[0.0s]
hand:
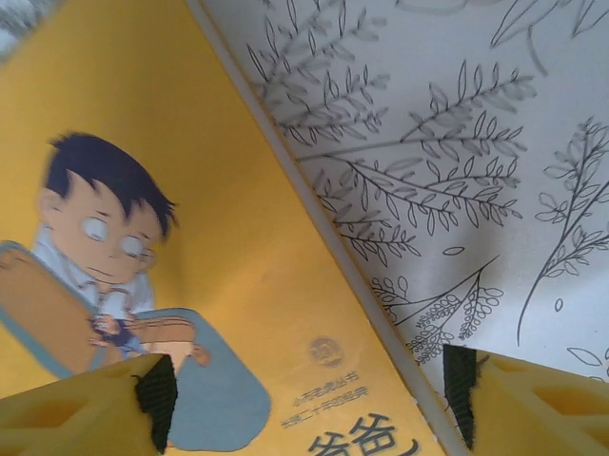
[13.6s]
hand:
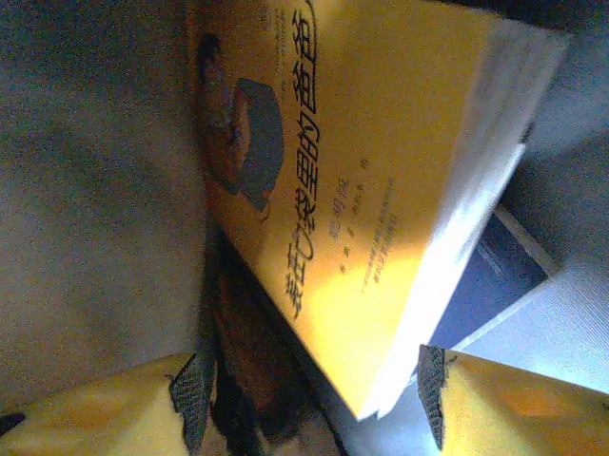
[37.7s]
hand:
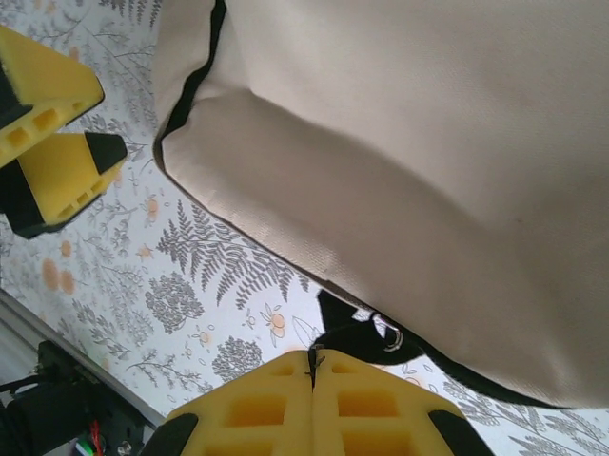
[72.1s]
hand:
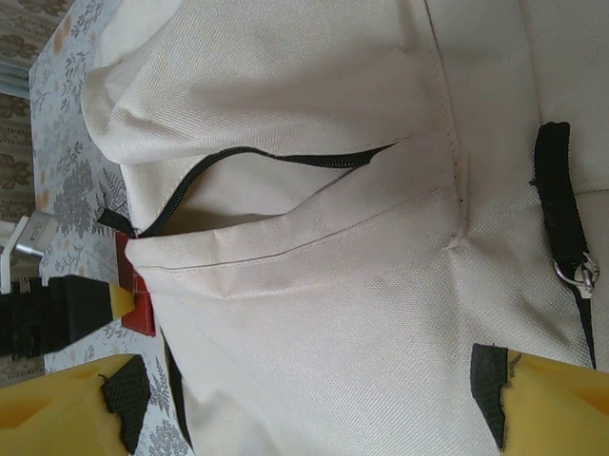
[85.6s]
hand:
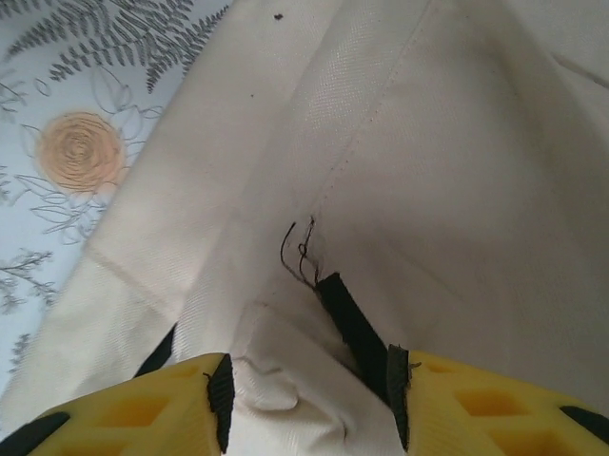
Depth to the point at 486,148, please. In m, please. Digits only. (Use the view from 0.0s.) 0.095
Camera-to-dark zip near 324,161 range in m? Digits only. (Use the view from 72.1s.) 0.149
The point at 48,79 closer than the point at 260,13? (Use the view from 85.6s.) No
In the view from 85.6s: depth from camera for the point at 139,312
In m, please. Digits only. 0.160
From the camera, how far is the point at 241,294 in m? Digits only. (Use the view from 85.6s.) 0.146
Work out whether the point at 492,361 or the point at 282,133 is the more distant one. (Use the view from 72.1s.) point at 282,133
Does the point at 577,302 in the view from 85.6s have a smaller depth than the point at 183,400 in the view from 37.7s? Yes
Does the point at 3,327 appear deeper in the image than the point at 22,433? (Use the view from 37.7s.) Yes
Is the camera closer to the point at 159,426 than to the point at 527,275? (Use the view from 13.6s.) Yes
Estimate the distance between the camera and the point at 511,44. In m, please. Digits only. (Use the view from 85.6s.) 0.141
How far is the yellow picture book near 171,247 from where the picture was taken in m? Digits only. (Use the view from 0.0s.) 0.102
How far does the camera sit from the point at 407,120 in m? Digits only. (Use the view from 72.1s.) 0.141
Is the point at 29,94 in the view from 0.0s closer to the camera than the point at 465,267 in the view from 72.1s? Yes
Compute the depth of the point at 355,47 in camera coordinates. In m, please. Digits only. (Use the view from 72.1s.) 0.152
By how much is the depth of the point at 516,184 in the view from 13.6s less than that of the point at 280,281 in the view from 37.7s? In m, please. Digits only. 0.153
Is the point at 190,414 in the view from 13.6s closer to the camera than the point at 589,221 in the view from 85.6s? Yes
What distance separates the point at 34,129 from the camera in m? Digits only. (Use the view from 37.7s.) 0.145
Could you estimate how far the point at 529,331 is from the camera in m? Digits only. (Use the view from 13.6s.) 0.111
